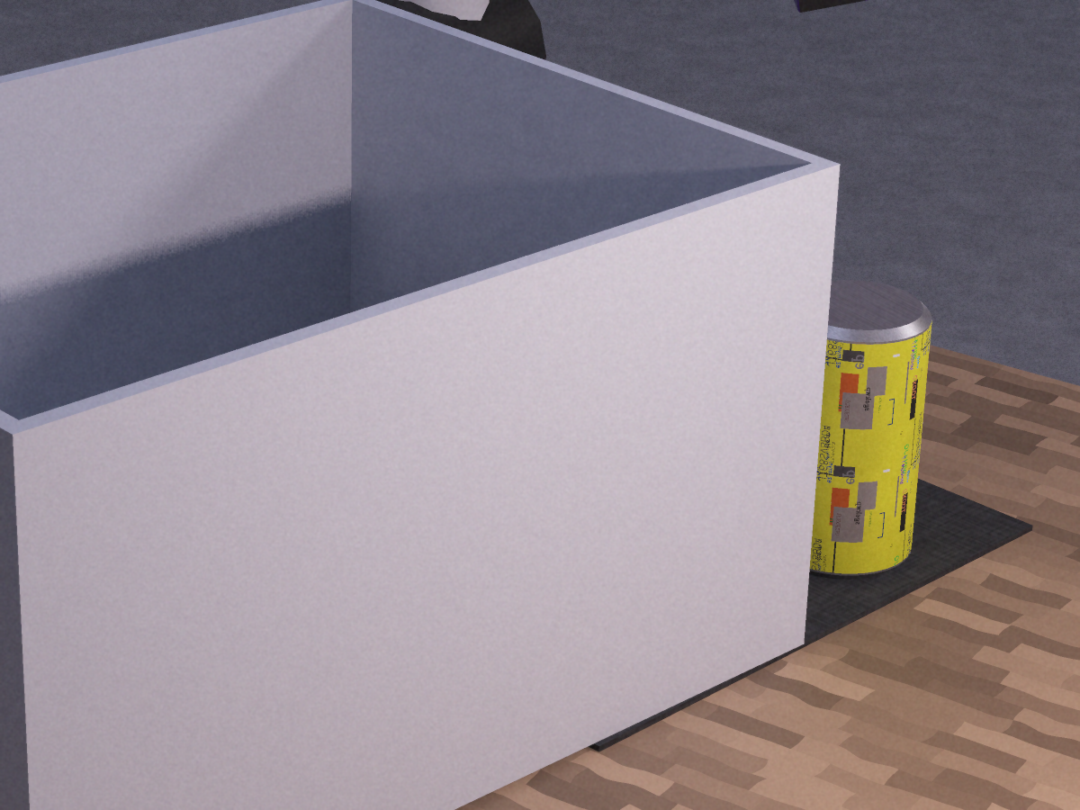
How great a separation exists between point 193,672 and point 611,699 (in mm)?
230

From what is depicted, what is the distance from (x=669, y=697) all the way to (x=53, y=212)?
34.2cm

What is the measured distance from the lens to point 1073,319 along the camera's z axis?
157.25 inches

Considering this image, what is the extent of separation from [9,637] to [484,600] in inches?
8.53

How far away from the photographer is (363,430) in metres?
1.084

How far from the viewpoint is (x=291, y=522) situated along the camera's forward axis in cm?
107.3

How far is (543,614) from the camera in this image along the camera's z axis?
118.7 centimetres

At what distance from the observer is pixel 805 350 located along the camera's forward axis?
1.251m

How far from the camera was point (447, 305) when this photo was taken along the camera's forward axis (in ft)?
3.587

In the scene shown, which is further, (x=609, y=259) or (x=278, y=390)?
(x=609, y=259)

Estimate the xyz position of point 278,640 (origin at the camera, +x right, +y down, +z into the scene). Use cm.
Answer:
(-9.3, 8.4, 108.8)

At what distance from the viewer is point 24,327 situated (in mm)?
1339

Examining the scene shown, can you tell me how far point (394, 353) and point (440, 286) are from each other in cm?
3.2

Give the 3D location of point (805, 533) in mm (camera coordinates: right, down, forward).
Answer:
(112, 54, 1292)

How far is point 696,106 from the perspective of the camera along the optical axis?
4.733 metres

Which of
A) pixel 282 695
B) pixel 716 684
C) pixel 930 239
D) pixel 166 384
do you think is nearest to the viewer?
pixel 166 384

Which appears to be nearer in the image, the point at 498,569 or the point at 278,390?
the point at 278,390
